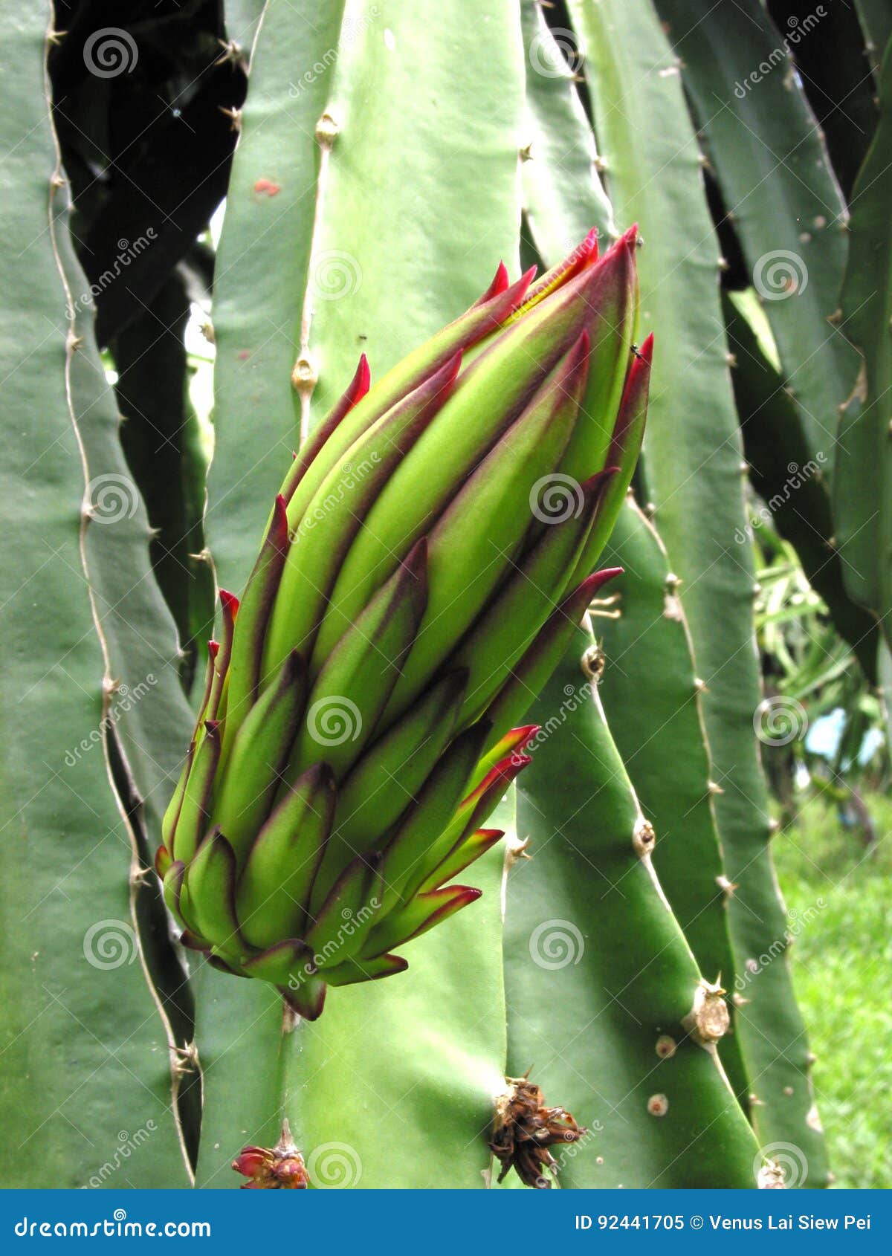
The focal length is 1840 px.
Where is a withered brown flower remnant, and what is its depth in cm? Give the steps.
Pixel: (531, 1133)
Edge pixels: (520, 1078), (540, 1190)
Apparent size = sqrt((540 - 520)**2 + (1190 - 1078)**2) = 114 px
Real size ~ 2.0 cm
Distance from the camera = focal length * real size / apparent size = 1840 * 2.0 / 114 = 32.3 cm
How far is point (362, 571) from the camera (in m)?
0.288
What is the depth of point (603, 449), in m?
0.284
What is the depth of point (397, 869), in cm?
29.3
